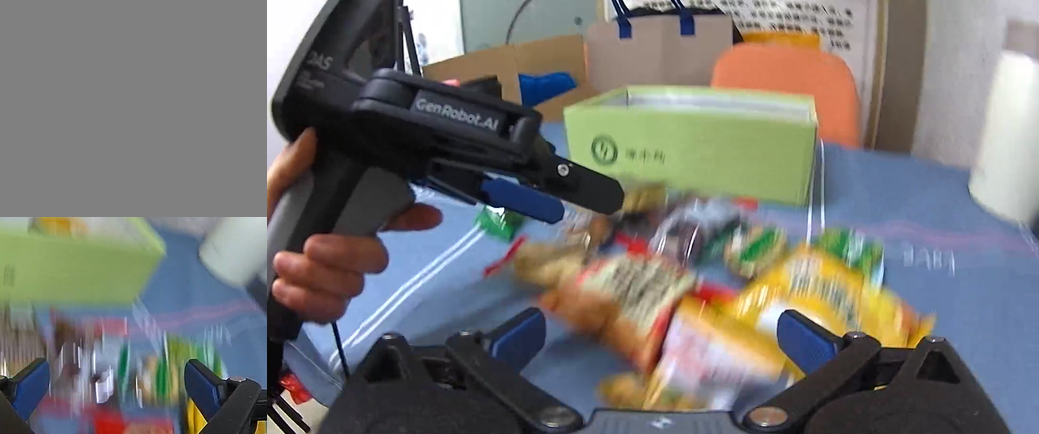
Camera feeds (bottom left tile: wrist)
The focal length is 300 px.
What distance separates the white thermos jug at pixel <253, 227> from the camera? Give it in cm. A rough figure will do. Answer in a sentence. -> In camera coordinates, the white thermos jug at pixel <253, 227> has a depth of 52 cm.
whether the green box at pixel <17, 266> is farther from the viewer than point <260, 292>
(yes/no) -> no
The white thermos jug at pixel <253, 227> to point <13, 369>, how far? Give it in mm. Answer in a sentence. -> The segment joining the white thermos jug at pixel <253, 227> and point <13, 369> has a length of 499 mm.
